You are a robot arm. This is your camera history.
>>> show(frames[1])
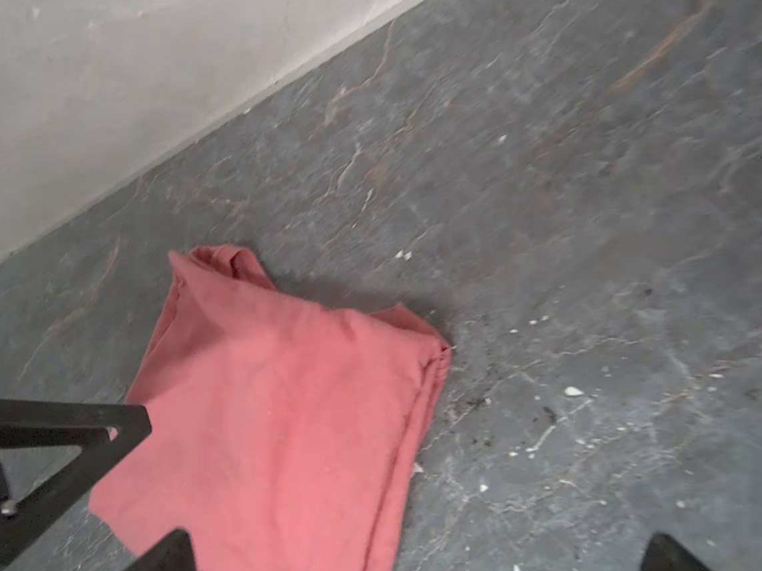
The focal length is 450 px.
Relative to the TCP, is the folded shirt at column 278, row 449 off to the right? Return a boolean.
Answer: False
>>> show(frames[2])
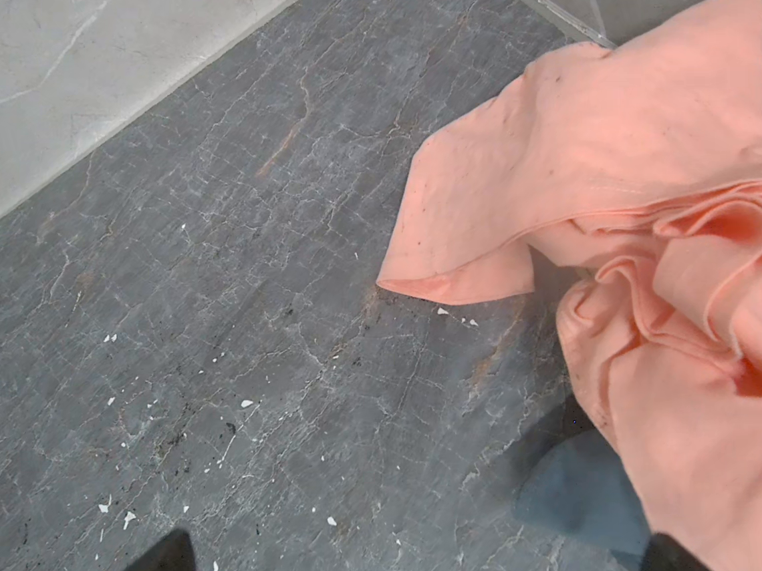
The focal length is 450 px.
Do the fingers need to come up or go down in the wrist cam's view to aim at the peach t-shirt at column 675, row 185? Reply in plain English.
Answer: In my own camera frame, to point at the peach t-shirt at column 675, row 185 I have to go up.
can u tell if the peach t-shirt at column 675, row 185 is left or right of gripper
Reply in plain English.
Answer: To grasp the peach t-shirt at column 675, row 185, the jaws have to slide right.
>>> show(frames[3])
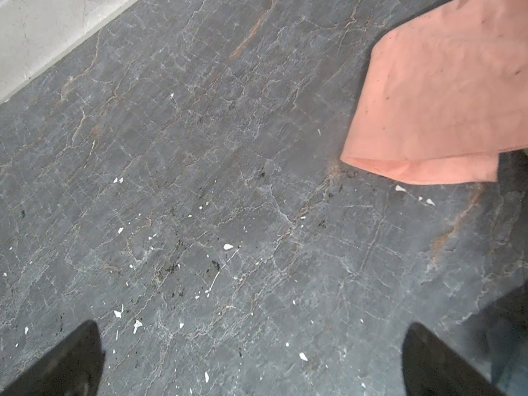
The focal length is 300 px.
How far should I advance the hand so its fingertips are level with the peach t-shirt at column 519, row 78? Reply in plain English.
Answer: The gripper's remaining advance to be level with the peach t-shirt at column 519, row 78 is 0.123 m.
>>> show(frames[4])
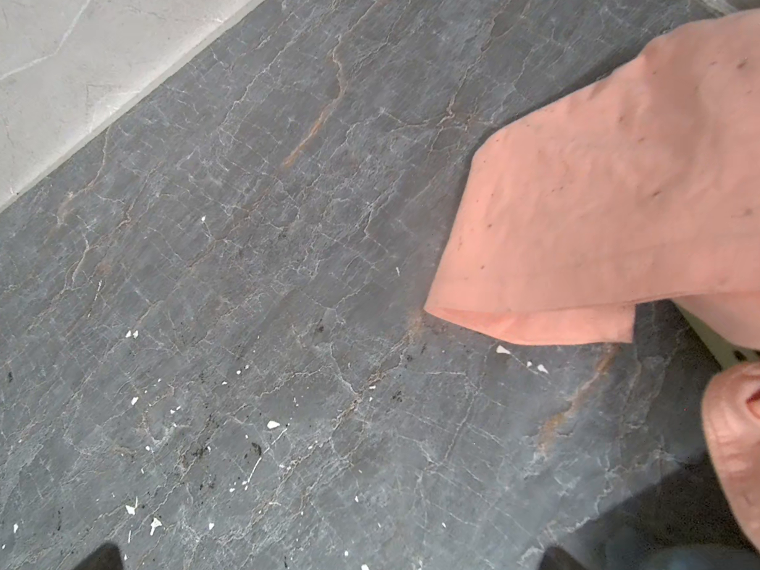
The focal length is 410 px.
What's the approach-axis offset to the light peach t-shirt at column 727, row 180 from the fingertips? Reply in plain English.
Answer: Along the tool axis, the light peach t-shirt at column 727, row 180 sits beyond the tool tip by 0.105 m.
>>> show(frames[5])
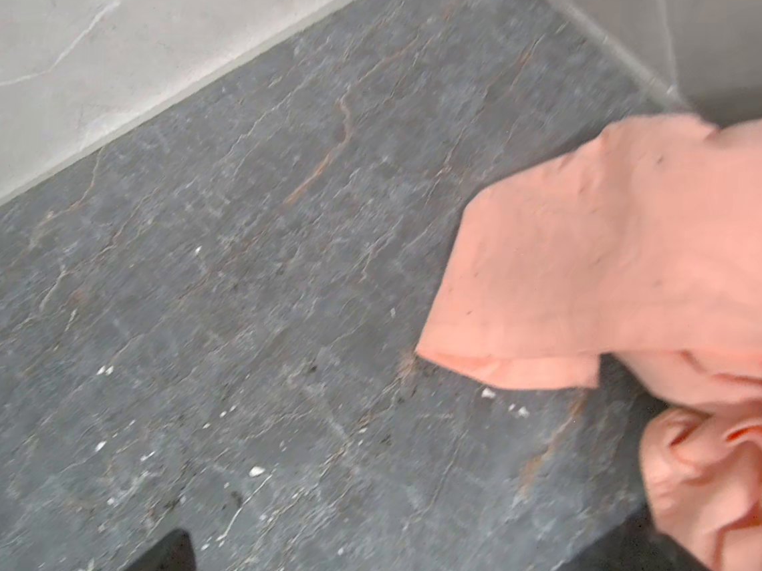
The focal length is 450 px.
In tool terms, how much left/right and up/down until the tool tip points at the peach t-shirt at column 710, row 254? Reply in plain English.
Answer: The lateral and vertical move bringing the gripper in line with the peach t-shirt at column 710, row 254 is 0.130 m to the right and 0.014 m up.
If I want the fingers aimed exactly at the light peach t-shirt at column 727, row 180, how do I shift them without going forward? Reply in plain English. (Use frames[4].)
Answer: In the plane at right angles to the fingers, the tool must move to align with the light peach t-shirt at column 727, row 180 by 0.157 m to the right and 0.063 m up.
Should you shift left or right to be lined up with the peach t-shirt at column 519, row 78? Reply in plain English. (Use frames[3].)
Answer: Relative to the gripper, the peach t-shirt at column 519, row 78 is on the right.
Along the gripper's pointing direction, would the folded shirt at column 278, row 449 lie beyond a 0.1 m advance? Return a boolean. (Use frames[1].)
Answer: True
